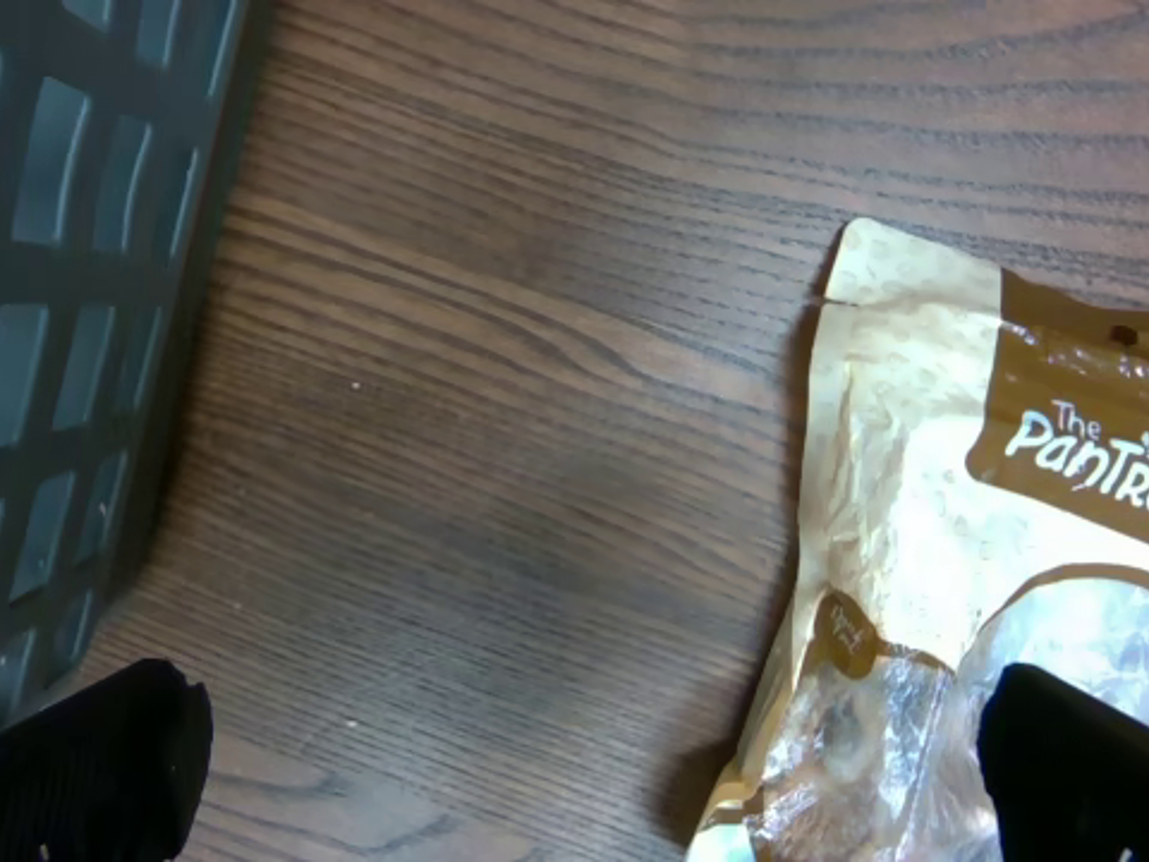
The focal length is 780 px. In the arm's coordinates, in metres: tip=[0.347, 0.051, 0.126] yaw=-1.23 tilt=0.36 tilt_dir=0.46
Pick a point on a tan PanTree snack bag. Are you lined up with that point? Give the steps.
Tan PanTree snack bag: pixel (1068, 492)
Where the gripper would land: (583, 501)
Gap right in the picture ≈ 0.123 m
Gap up in the picture ≈ 0.011 m
Picture right, in the arm's axes = (cos(yaw), sin(yaw)) = (cos(-1.23), sin(-1.23)) = (0.334, -0.942)
Picture up, in the arm's axes = (-sin(yaw), cos(yaw)) = (0.942, 0.334)
Move = gap right · picture right + gap up · picture up = 0.123 · (0.334, -0.942) + 0.011 · (0.942, 0.334) = (0.051, -0.112) m
New position = tip + move = (0.347, 0.051) + (0.051, -0.112) = (0.398, -0.061) m
Length of the move = √(0.051² + (-0.112)²) = 0.123 m
Lined up (within 0.02 m)? 0.123 ≥ 0.02, so no
